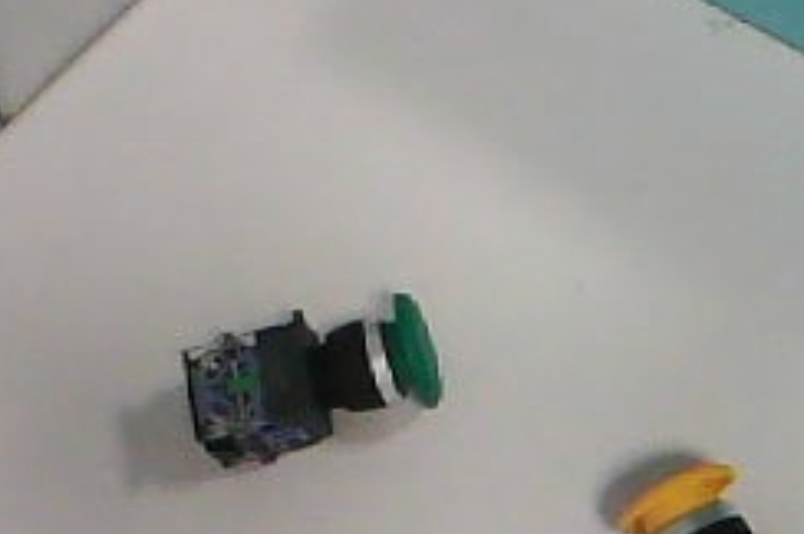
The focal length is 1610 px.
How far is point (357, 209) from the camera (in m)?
0.549
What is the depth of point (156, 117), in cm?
57.5
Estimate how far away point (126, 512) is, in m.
0.527
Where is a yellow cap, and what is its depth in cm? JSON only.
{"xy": [696, 482], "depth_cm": 46.4}
